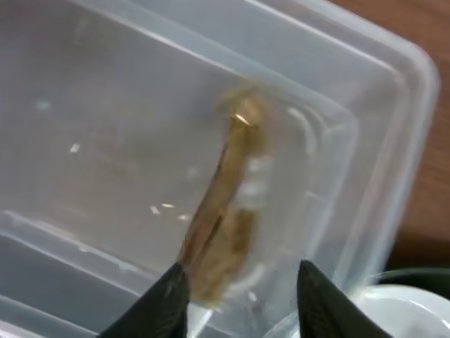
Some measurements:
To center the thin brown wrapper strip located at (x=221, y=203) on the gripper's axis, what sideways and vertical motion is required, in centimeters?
1.7 centimetres to the left / 5.2 centimetres down
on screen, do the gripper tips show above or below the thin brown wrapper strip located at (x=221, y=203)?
below
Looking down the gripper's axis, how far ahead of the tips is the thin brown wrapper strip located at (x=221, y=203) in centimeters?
about 12.6 centimetres
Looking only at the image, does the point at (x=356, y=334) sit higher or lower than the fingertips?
lower
